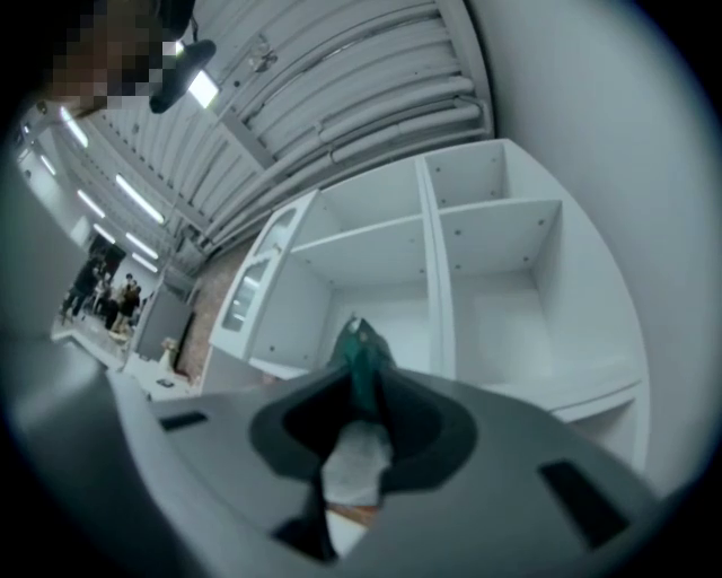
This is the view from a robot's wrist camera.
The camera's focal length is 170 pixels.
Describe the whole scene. A gray gripper holds a dark green item in front of a white cabinet with open compartments and a glass-paned door. Pipes and bright strip lights run along the ribbed ceiling. Several people are gathered in the background on the left.
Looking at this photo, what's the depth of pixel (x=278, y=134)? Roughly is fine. 1.18 m
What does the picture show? A fisheye view shows a gripper holding something dark green in front of an open white cabinet.
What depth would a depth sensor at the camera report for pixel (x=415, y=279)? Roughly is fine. 0.50 m
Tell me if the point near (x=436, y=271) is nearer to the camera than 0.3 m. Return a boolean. true
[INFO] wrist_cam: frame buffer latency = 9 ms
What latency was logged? The logged frame buffer latency was 9 ms.
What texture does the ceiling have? The ceiling looks ribbed, with long parallel ridges running across it.
